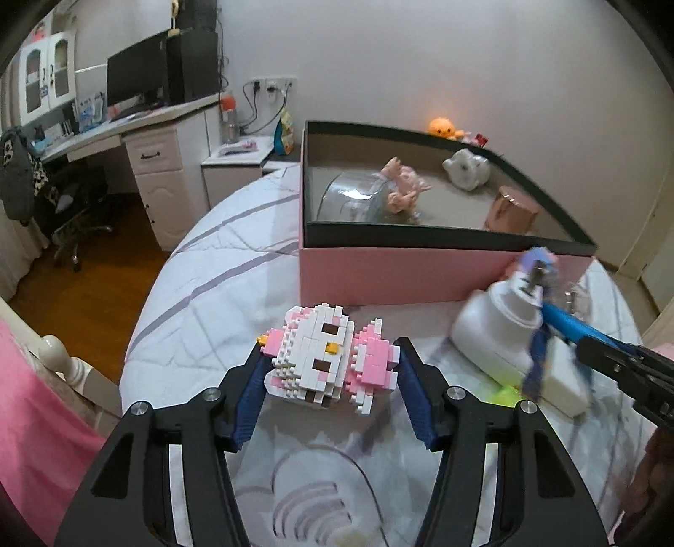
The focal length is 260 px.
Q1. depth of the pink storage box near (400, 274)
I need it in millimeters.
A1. 143 mm from the camera.

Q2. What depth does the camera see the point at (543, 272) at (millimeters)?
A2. 118 mm or so.

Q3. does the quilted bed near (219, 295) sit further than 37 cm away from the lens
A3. No.

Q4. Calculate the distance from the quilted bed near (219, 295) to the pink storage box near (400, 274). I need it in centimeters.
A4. Roughly 11.0 cm in a straight line.

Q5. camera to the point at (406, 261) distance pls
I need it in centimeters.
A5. I'd estimate 13.7 cm.

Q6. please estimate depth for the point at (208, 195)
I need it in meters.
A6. Its depth is about 1.118 m.

